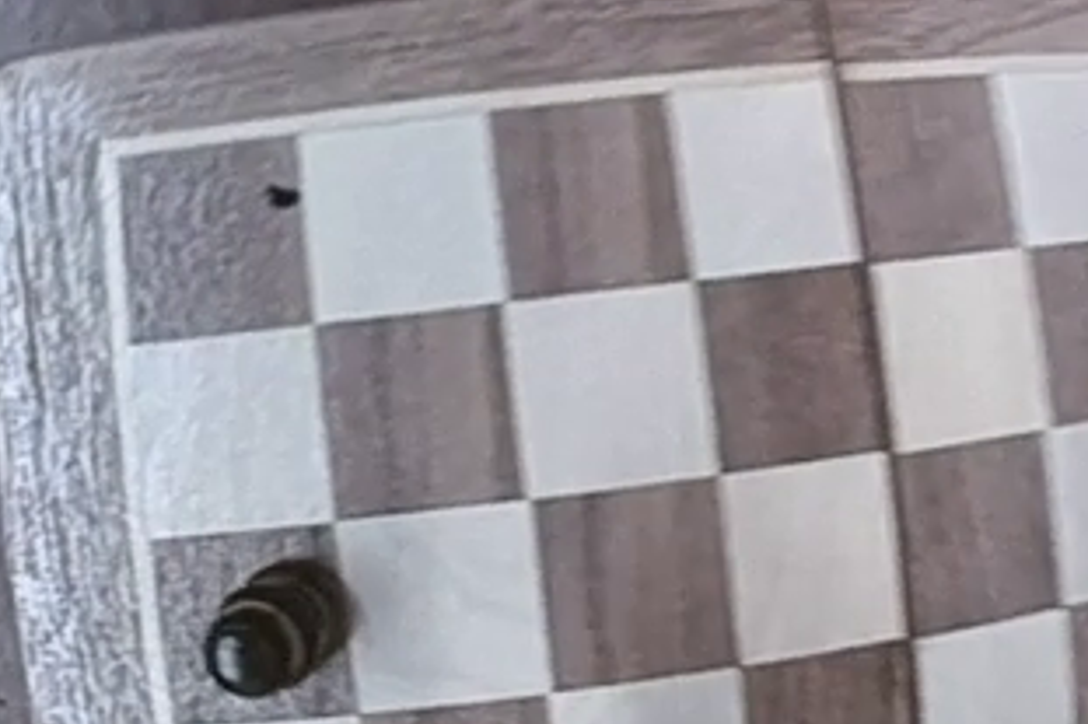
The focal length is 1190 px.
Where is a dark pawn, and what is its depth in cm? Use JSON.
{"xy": [281, 620], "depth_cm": 14.8}
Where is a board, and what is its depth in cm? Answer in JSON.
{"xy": [732, 365], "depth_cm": 18.4}
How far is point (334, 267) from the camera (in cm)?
18.3
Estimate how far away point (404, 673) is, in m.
0.18
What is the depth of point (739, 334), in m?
0.18
